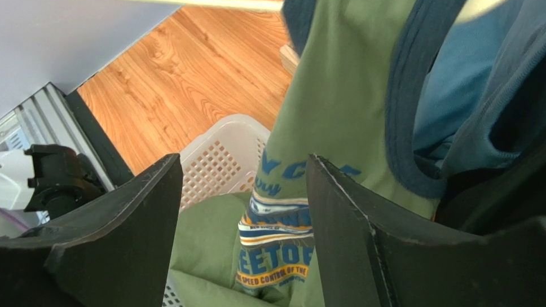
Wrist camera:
Looking at this image, if the gripper moves 10 cm forward, will the fingertips travel beyond the green fabric at (229, 268)?
A: Yes B: No
A
If the white basket at (219, 157) moves right, does it get farther from the gripper?
A: No B: Yes
A
quick one: gripper goes right, does it move away from the green fabric at (229, 268)?
A: No B: Yes
B
Up or down in the image: which way must the green fabric at (229, 268) move to reach the white basket at (219, 157)?
A: up B: down
A
